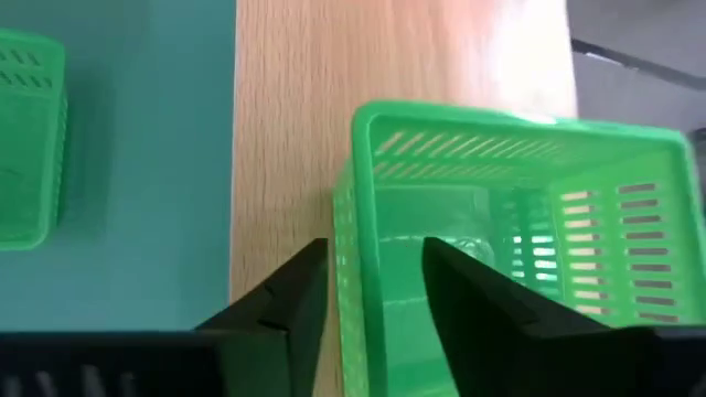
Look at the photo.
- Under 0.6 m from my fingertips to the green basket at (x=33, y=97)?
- yes
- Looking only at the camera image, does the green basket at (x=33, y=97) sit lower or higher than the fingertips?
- higher
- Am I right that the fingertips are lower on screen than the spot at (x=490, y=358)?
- no
